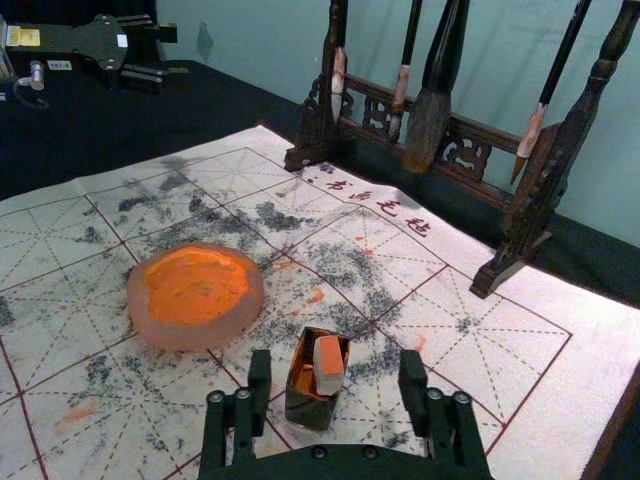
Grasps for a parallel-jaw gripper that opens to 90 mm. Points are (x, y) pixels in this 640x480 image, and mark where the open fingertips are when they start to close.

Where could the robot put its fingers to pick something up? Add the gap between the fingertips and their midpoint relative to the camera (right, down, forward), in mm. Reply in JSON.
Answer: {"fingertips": [[273, 359], [362, 381]], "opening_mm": 49, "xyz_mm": [0, 69, 209]}

